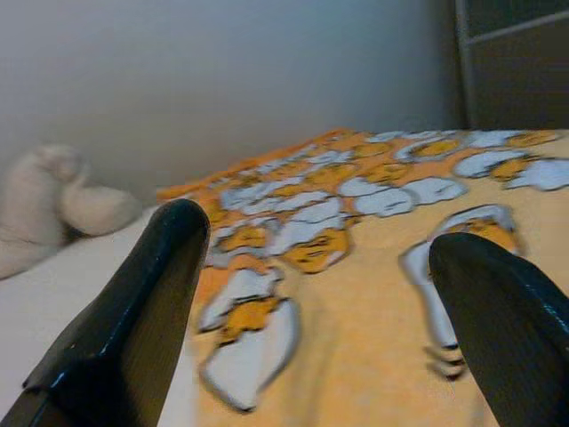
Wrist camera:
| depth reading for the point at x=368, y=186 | 78.0 cm |
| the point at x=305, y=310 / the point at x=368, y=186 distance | 41.3 cm |
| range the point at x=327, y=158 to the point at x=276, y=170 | 16.7 cm |
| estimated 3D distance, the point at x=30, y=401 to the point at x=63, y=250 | 120.5 cm |
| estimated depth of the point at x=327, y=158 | 110.7 cm |
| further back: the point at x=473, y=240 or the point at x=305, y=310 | The point at x=305, y=310 |
